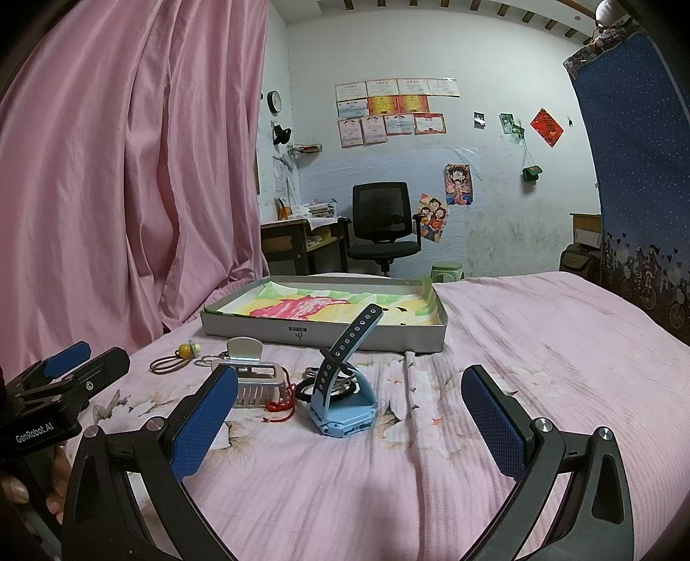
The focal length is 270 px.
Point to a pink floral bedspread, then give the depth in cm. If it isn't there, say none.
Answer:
x=538, y=327, 31.9 centimetres
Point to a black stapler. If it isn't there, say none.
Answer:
none
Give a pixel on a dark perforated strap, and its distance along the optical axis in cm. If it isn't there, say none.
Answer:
x=327, y=373, 18.4 centimetres
